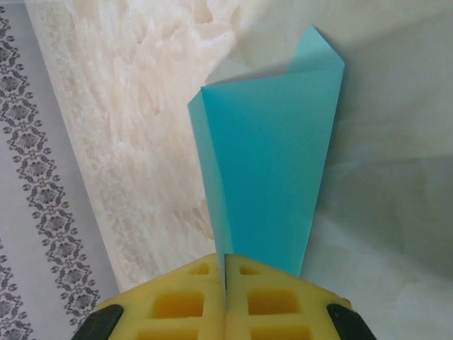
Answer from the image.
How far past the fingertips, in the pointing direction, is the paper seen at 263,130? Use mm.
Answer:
35 millimeters
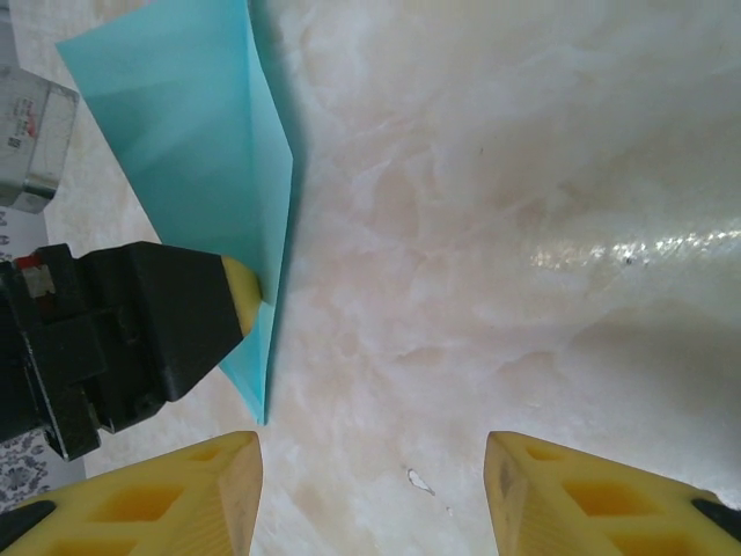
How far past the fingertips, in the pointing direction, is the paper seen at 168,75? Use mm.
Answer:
152 millimeters
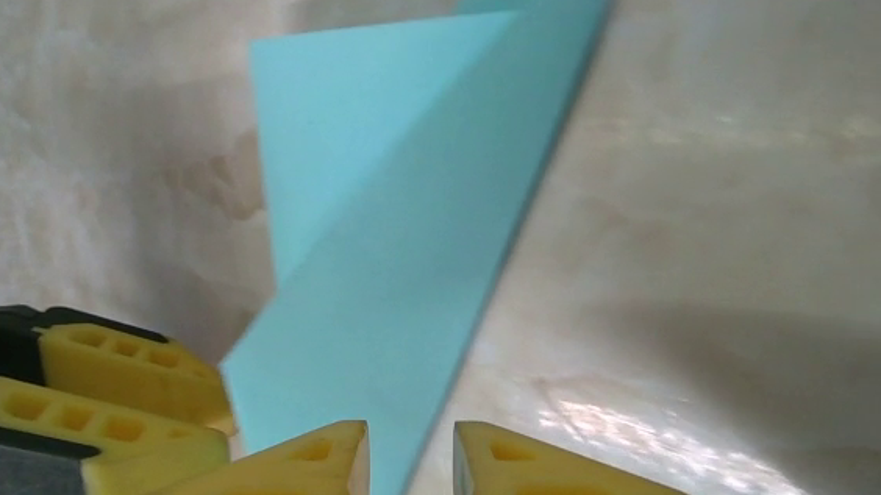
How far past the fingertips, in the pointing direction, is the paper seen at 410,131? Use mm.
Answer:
54 millimeters
